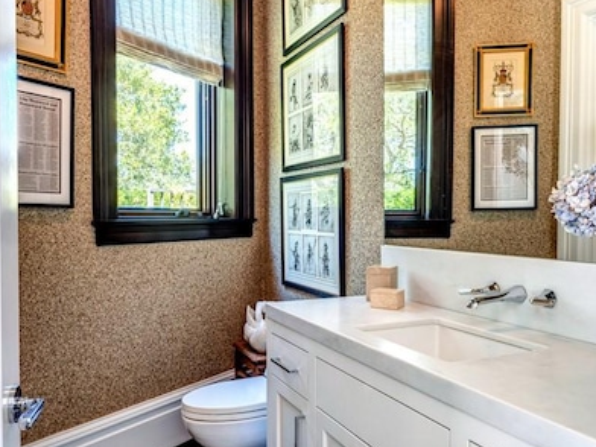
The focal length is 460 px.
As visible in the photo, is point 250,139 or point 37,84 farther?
point 250,139

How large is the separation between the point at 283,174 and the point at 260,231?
0.41 metres

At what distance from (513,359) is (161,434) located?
194 centimetres

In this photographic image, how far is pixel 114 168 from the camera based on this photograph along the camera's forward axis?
2.17 meters

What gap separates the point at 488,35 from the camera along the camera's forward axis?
1462 millimetres

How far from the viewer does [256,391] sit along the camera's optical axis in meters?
2.02

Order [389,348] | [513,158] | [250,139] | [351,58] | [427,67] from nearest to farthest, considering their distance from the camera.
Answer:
[389,348] < [513,158] < [427,67] < [351,58] < [250,139]

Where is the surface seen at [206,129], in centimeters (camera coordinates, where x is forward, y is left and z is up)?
(268, 53, 54)

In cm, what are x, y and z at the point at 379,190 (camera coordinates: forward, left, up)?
(193, -34, 14)

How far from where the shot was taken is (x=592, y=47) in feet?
3.89

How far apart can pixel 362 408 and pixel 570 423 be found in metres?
0.55

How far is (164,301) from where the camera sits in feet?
7.76

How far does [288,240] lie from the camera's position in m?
2.55

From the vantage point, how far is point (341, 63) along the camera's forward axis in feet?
6.74

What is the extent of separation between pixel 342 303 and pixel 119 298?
1113 mm

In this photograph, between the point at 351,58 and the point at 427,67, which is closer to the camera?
the point at 427,67

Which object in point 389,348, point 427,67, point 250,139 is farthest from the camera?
point 250,139

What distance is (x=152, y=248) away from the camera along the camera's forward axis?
7.61ft

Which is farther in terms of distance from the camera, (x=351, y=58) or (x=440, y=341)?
(x=351, y=58)

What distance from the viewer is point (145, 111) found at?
2374mm

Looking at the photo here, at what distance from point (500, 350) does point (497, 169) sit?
56 cm

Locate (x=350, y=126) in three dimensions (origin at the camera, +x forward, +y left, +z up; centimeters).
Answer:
(202, -23, 43)

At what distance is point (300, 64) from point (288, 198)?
28.0 inches
